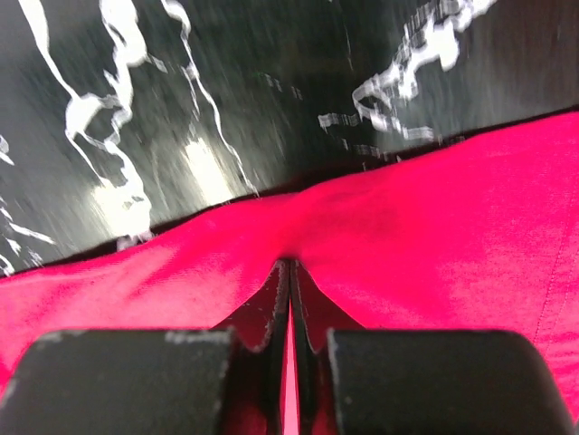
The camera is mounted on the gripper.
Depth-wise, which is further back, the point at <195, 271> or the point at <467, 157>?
The point at <195, 271>

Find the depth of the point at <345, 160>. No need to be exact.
128 millimeters

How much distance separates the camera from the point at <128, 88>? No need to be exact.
119 millimeters

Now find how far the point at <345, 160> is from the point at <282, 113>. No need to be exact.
28 millimeters

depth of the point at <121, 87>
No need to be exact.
118 millimeters

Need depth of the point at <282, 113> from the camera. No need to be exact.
120 millimeters

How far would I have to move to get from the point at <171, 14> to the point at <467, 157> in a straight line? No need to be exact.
108 millimeters

